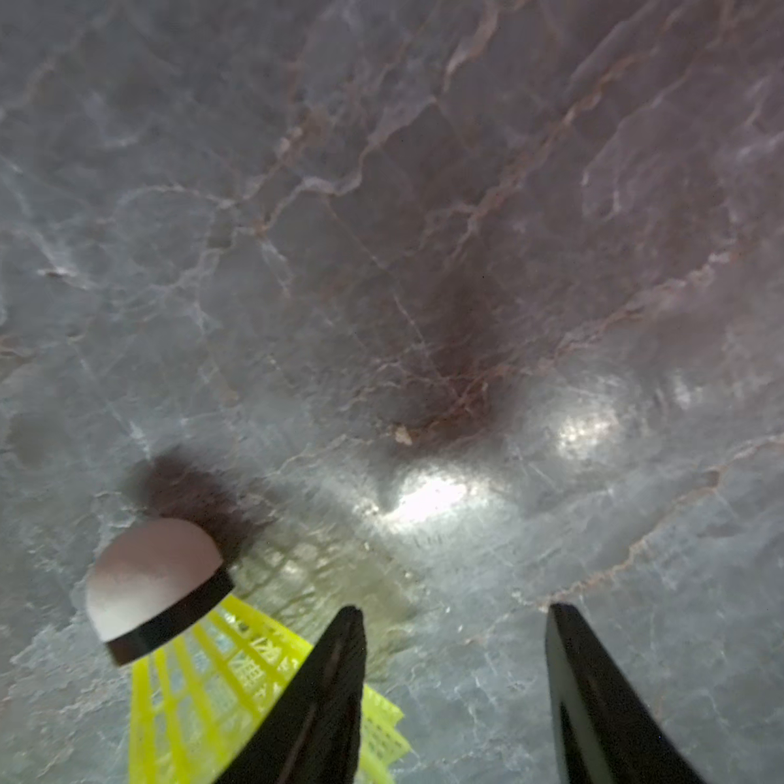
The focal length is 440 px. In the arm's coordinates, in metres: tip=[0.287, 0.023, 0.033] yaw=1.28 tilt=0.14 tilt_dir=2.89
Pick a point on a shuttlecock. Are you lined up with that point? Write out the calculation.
Shuttlecock: pixel (159, 581)
Where the gripper would land: (456, 551)
Error right in the picture: about -0.068 m
Error up in the picture: about 0.006 m (measured in the arm's xy plane; from this camera angle, the point appears below the landing spot)
Picture right, in the arm's axes = (cos(yaw), sin(yaw)) = (cos(1.28), sin(1.28)) = (0.287, 0.958)
Picture up, in the arm's axes = (-sin(yaw), cos(yaw)) = (-0.958, 0.287)
Move = error right * picture right + error up * picture up = -0.068 * (0.287, 0.958) + 0.006 * (-0.958, 0.287) = (-0.025, -0.063) m
New position = tip + move = (0.287, 0.023) + (-0.025, -0.063) = (0.262, -0.040) m
Distance to move = sqrt((-0.025)^2 + (-0.063)^2) = 0.068 m
Lined up (within 0.02 m)? 0.068 >= 0.02, so no
